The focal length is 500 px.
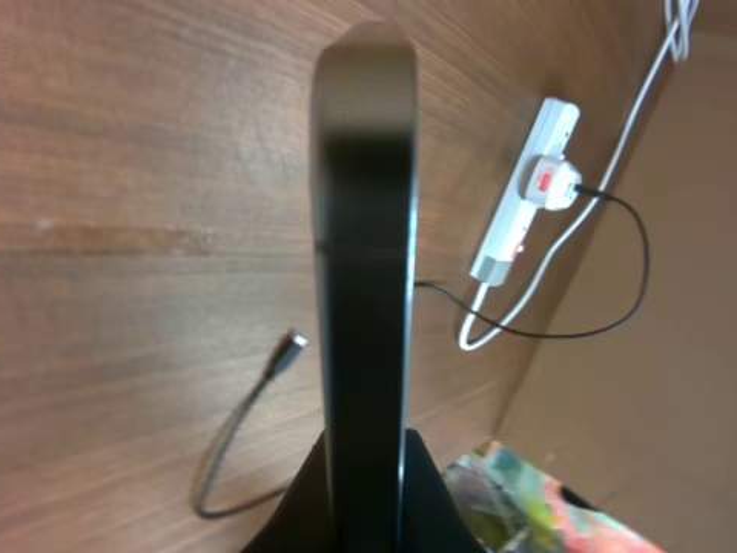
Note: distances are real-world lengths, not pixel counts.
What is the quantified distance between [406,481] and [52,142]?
0.204 m

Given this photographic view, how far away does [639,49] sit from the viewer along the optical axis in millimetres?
646

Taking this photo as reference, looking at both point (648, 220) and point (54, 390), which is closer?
point (54, 390)

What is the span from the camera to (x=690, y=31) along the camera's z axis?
2.479 feet

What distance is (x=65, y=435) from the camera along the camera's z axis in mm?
265

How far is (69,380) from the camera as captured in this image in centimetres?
25.3

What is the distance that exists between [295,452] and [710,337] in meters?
0.672

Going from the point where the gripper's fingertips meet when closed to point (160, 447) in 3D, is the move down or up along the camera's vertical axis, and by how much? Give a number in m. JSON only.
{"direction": "down", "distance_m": 0.077}

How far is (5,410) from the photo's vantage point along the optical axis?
23.5 cm

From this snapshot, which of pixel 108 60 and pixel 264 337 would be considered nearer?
pixel 108 60

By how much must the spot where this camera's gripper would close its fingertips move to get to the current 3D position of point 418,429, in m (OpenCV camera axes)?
(0.066, 0.168, 0.560)

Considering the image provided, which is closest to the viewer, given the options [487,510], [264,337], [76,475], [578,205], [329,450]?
[329,450]

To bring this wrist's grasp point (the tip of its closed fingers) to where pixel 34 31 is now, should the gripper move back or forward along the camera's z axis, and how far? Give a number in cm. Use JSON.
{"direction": "forward", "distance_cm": 8.7}

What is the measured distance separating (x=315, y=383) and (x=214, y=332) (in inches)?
5.28

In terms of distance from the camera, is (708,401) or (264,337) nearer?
(264,337)

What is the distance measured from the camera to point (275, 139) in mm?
282

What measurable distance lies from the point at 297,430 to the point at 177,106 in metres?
0.295

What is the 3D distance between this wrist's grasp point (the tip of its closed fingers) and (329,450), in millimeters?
38

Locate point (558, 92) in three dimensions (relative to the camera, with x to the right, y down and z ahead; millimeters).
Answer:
(201, -194, 523)

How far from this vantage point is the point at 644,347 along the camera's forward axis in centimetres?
81.5

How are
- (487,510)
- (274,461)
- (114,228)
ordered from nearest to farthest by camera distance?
(114,228) < (274,461) < (487,510)

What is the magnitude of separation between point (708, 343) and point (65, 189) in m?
0.865

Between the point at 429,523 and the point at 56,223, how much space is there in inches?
8.56

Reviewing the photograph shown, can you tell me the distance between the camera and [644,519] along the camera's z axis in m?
0.819

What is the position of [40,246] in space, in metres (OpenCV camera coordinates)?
(-0.142, -0.013, 0.215)

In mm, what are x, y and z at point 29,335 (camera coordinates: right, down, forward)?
(-156, 27, 228)

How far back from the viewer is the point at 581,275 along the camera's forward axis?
879mm
